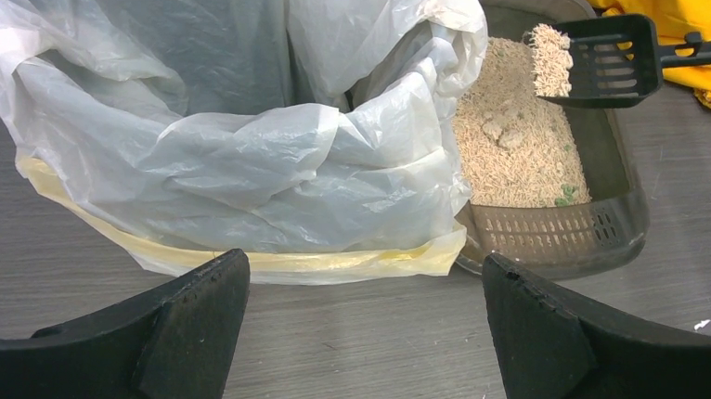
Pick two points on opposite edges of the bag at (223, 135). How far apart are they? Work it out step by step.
Actual span ≈ 20.5 cm
Endpoints: (11, 135), (452, 135)
Span in pixels = 452 − 11 = 441 px
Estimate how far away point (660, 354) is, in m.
0.057
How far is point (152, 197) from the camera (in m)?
0.173
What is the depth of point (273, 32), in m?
0.317
